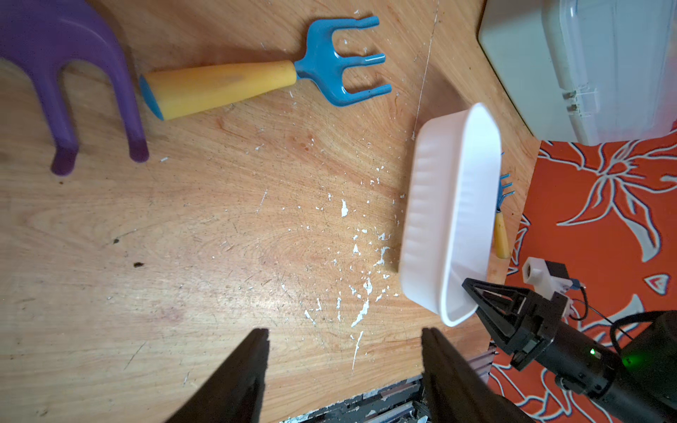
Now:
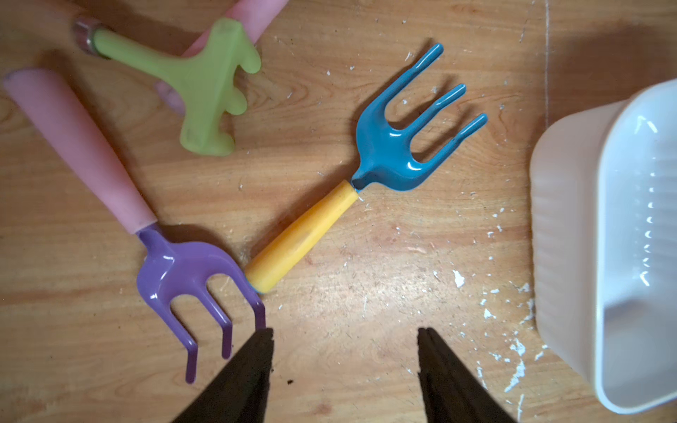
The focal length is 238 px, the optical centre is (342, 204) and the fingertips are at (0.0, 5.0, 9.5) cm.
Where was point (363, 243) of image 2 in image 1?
[280, 137]
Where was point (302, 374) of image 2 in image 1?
[160, 259]
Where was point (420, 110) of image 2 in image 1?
[354, 55]
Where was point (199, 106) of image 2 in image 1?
out of view
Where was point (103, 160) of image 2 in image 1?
out of view
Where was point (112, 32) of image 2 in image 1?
out of view
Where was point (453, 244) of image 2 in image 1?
[348, 177]
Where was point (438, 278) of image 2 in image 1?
[330, 201]
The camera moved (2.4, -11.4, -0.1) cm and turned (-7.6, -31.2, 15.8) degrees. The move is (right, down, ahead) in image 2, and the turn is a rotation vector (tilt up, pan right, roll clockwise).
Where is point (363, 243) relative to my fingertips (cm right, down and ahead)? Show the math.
In image 1: (280, 137)
Lens distortion: small
With the camera's turn undone = (280, 137) rotated by (7.6, 31.2, -15.8) degrees = (390, 104)
Shift in y = 104 - 243 = -139 px
Pixels from centre = 104 - 204 = -100 px
Depth = (focal length * move down - pixels from centre * move ahead) / shift = (238 * (-11.4) - (-100) * (-0.1)) / (-139) = (-2713.2 - 10) / (-139) = -2723.2 / (-139) = 19.6 cm
Right of the camera ~ 1.8 cm
Down from the camera ~ 3.0 cm
Offset = (right, down, depth) - fingertips = (1.8, 3.0, 19.6) - (0.0, 5.0, 9.5) = (1.8, -2.0, 10.1) cm
Is that point where the fingertips would close? no
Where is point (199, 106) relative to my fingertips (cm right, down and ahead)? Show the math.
In image 1: out of view, so can't triangulate
Depth by eye ~ 13.8 cm
Right of the camera ~ -8.3 cm
Down from the camera ~ -5.3 cm
Offset = (right, down, depth) - fingertips = (-8.3, -5.3, 13.8) - (0.0, 5.0, 9.5) = (-8.3, -10.3, 4.3) cm
Is that point where the fingertips would close? no
